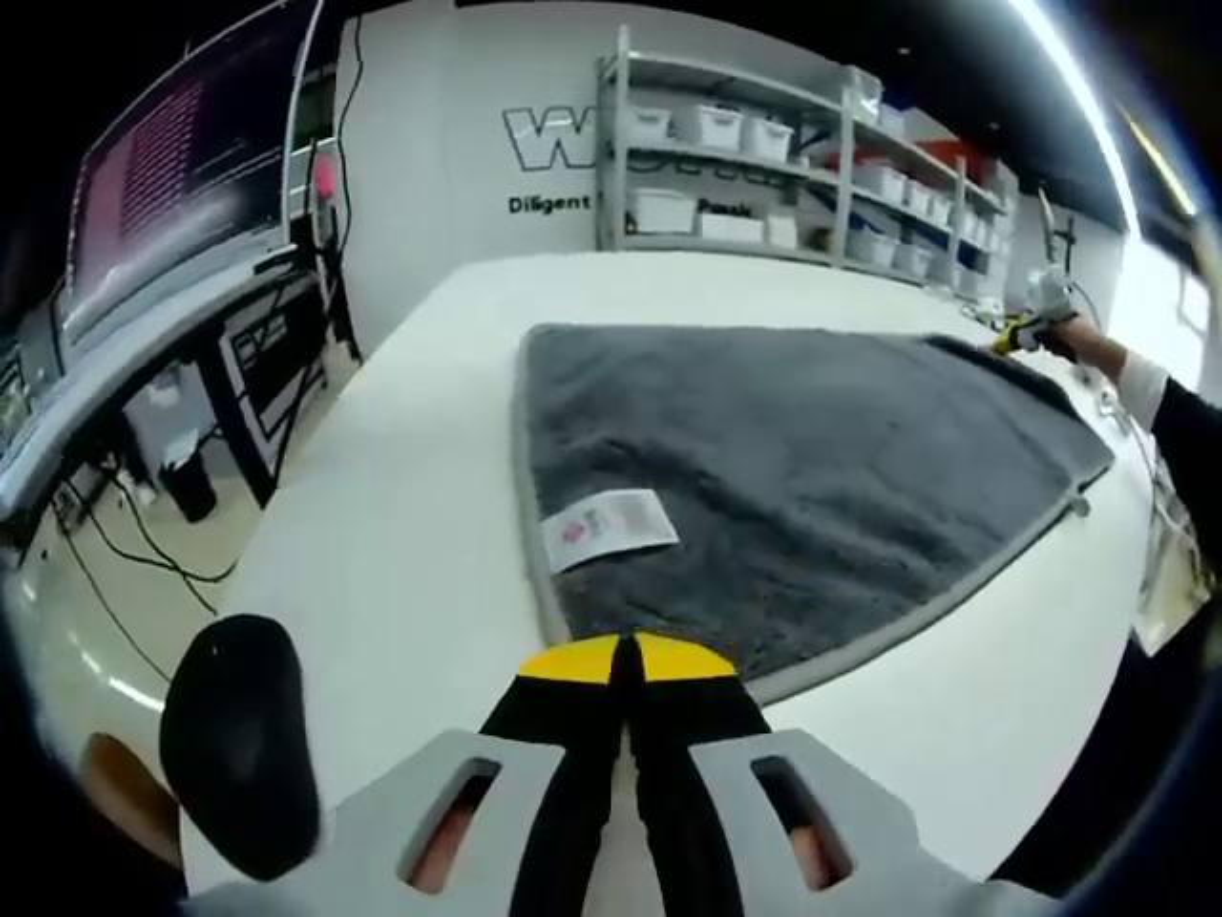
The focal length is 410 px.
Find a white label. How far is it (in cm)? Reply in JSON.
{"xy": [613, 520], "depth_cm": 16.7}
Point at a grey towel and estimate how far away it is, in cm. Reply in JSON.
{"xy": [846, 482], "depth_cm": 18.9}
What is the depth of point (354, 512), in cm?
17.2
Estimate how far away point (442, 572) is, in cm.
14.7
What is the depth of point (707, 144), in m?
1.64
